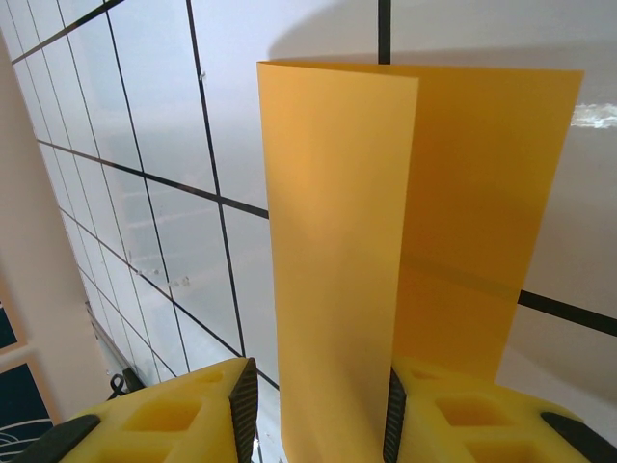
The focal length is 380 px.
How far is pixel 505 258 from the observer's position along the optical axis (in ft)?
0.293

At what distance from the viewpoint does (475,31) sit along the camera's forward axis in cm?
8.1

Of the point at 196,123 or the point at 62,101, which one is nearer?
the point at 196,123

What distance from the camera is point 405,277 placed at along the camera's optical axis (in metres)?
0.108

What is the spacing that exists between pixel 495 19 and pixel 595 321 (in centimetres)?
6.7

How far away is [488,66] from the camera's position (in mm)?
81

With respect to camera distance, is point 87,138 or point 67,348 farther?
point 67,348

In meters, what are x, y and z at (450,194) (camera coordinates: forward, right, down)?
(0.091, 0.034, -0.010)

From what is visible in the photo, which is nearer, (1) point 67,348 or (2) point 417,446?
(2) point 417,446

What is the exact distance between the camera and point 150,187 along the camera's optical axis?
0.837 feet

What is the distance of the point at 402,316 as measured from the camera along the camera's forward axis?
0.372 ft

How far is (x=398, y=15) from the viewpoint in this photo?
3.63 inches

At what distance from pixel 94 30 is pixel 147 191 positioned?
4.23 inches

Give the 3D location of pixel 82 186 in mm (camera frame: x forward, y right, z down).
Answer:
(413, -247, -53)

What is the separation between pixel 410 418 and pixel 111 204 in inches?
13.61

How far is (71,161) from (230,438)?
1.437 ft

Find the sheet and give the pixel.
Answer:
(336, 241)

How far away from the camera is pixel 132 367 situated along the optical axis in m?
0.530
